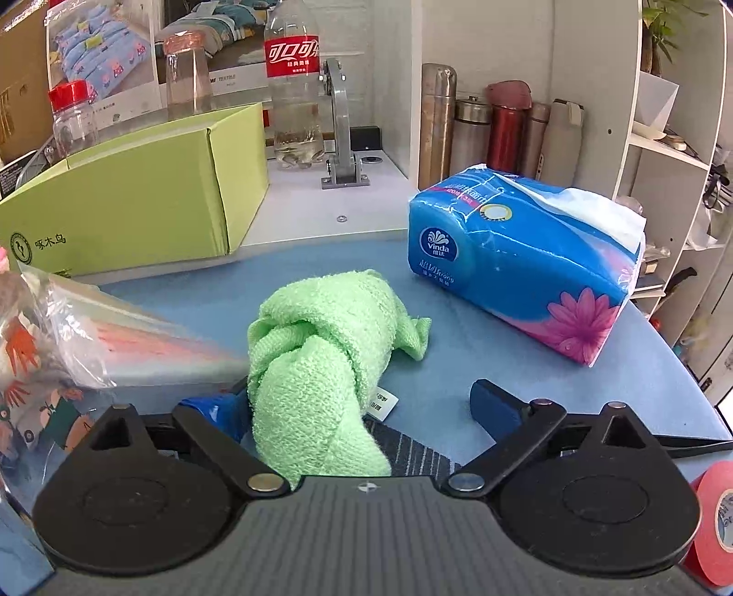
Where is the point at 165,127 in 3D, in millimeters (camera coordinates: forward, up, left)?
(283, 182, 215)

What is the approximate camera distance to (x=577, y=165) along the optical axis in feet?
1.454

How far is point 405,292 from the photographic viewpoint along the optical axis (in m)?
0.208

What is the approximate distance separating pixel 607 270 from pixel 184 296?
25.0cm

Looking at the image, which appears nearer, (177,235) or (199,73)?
(177,235)

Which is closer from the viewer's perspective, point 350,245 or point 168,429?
point 168,429

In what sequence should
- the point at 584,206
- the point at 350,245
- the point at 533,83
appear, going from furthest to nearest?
1. the point at 533,83
2. the point at 350,245
3. the point at 584,206

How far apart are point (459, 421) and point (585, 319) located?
0.079 metres

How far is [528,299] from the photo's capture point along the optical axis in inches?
6.40

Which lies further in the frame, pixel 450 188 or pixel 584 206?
pixel 450 188

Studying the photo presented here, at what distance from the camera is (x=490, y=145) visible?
48.6 centimetres

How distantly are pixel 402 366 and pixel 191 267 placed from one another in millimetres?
170

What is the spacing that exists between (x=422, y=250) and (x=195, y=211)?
0.147m

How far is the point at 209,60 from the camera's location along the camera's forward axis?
356 millimetres

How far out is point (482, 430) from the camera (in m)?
0.135

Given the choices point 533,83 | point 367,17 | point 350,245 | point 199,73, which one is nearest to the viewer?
point 350,245

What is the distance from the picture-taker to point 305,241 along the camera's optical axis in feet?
0.793

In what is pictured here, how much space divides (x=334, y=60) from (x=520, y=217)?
309mm

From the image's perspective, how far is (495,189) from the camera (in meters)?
0.186

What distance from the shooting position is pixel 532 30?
389 millimetres

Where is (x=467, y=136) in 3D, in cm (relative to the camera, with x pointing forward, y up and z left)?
(46.8, 24.9, -15.2)

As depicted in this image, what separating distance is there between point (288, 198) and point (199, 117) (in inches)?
5.42

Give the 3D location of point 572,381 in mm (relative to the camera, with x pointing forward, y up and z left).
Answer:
(151, -43, -106)
